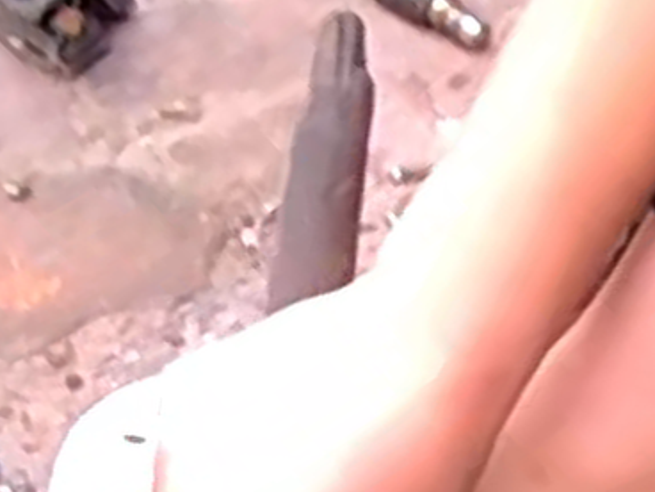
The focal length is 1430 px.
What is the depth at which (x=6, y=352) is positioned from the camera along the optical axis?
24.28 inches

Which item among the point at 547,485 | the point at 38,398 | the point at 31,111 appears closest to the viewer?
the point at 547,485

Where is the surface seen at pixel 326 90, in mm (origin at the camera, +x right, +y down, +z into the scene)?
(0, -45, 419)

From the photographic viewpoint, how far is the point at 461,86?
73.0 centimetres

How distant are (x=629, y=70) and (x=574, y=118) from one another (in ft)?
0.06

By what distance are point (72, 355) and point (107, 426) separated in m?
0.12

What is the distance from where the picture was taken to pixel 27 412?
23.42 inches

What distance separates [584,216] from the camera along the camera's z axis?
0.36m

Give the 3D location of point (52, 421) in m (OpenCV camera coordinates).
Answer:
(-0.116, 0.074, 0.592)

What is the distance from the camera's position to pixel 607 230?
371mm

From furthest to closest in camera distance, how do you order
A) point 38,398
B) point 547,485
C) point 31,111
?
point 31,111 > point 38,398 > point 547,485

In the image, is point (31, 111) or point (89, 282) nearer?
point (89, 282)

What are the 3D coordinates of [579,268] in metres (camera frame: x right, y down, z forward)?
(0.065, 0.006, 0.370)

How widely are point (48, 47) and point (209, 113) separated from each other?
8.9 centimetres

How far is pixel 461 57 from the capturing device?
0.74 meters

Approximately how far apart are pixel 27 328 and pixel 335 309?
273 mm

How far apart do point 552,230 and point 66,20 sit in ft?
1.39

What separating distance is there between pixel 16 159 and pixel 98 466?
25.0cm

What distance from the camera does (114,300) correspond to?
2.060ft

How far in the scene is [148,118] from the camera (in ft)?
2.38

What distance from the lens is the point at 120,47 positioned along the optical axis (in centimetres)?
74.8

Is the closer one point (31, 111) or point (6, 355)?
point (6, 355)

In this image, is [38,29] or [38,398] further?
[38,29]
